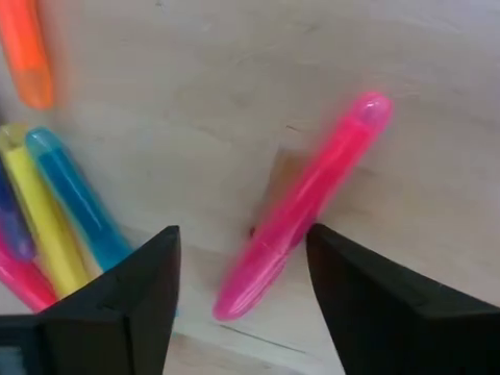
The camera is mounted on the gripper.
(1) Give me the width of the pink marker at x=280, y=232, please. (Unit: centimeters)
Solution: Best guess: 1.1 cm.
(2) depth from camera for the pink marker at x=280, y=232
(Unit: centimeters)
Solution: Close to 10.0 cm.
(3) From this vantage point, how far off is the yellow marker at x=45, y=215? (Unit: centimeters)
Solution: Around 11.8 cm.
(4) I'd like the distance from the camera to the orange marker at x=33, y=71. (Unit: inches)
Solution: Somewhere near 3.8 in.
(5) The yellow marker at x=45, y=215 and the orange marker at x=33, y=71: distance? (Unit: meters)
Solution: It comes to 0.049 m.
